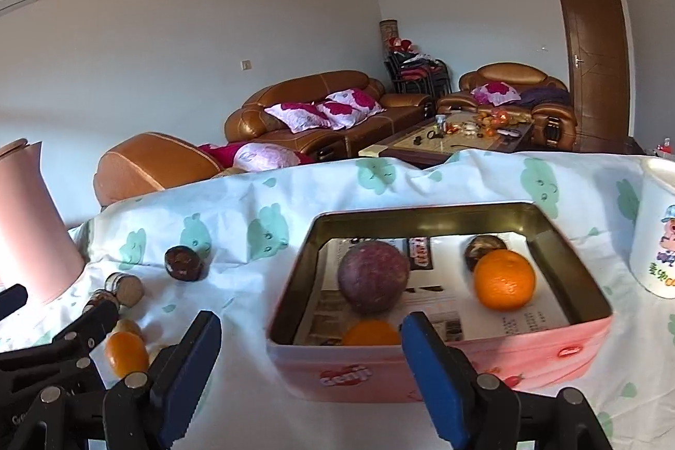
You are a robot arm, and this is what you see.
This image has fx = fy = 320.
Determine whether the purple fruit is narrower than 3cm. (Y/N)
N.

For this image, determine the depth of the purple fruit. Use a full sentence.
From where the picture was taken, the purple fruit is about 20.0cm away.

Do you think the pink tin or the loose orange is closer to the camera? Use a full sentence.
Weighing the pink tin against the loose orange for camera distance, the nearer is the pink tin.

